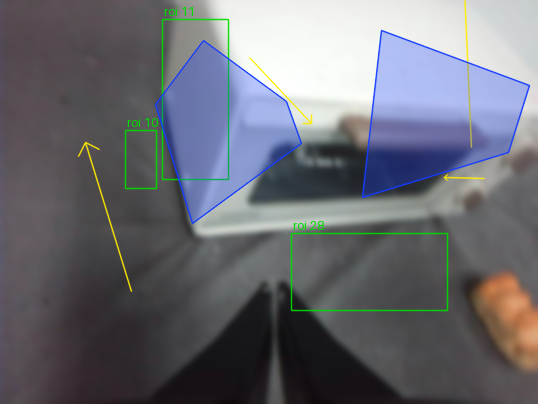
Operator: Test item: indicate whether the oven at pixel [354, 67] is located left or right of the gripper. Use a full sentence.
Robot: In the photo, the oven at pixel [354, 67] is found to the right of the gripper.
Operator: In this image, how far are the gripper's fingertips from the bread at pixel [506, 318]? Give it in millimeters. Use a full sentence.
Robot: Measured from the fingertips, the bread at pixel [506, 318] is 391mm away.
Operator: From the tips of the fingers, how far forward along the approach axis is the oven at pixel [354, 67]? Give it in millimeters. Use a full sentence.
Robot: Projected onto the approach axis, the distance from the fingertips to the oven at pixel [354, 67] comes to 190mm.
